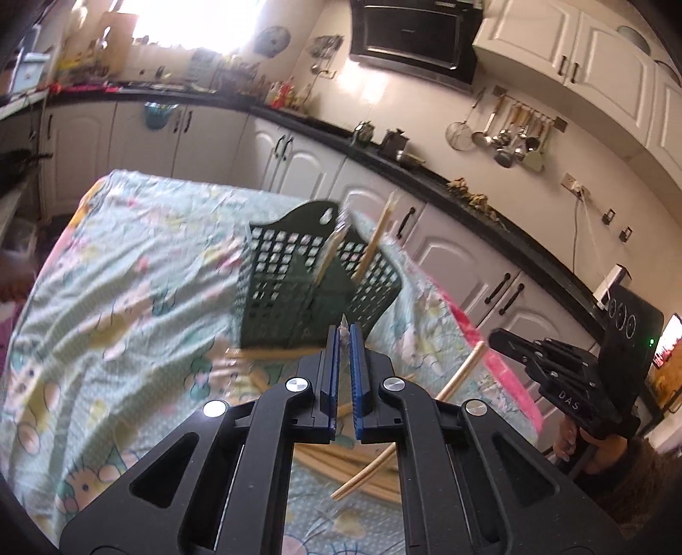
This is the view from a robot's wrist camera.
Query: Give an estimate of the distance between the patterned tablecloth at (127, 308) and the dark green slotted basket at (294, 294). [millimeters]
Result: 208
Query: Give an estimate of the distance between pixel (297, 225) and pixel (540, 350). [millimeters]
Result: 277
Query: Give an estimate of the distance between pixel (388, 489) and pixel (234, 79). [millimeters]
Result: 2205
Query: Give an estimate of the distance between pixel (163, 81) and pixel (541, 187). [millimeters]
Result: 2273
Query: Work out how far the patterned tablecloth at (127, 308) is from the camera's viewpoint. [millimeters]
Result: 232
Query: depth from camera for pixel (234, 79)
[millimeters]
Result: 1430
Query: how far away is the dark green slotted basket at (294, 294) from the camera in this shot
[millimeters]
Result: 254
